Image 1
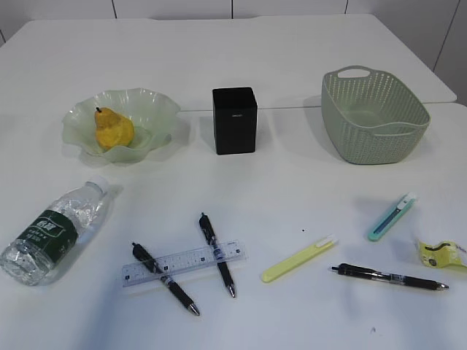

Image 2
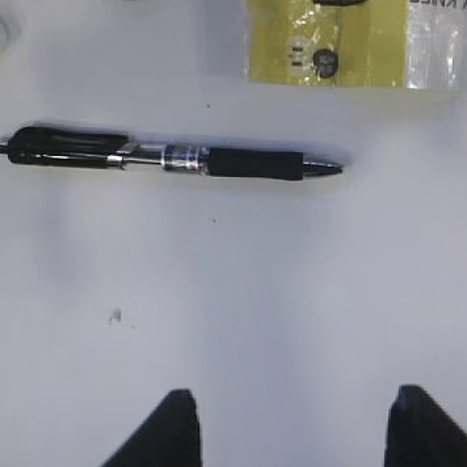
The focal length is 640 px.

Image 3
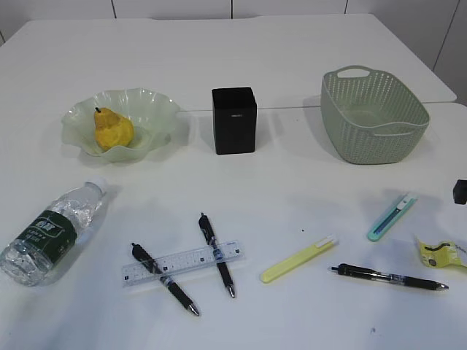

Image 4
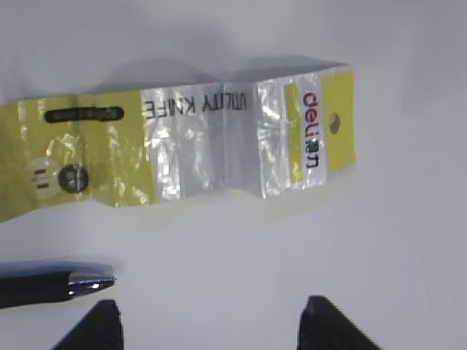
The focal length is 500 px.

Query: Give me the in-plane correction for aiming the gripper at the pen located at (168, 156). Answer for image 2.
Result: 45 mm left and 8 mm up
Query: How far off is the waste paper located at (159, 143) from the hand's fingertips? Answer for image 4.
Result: about 70 mm
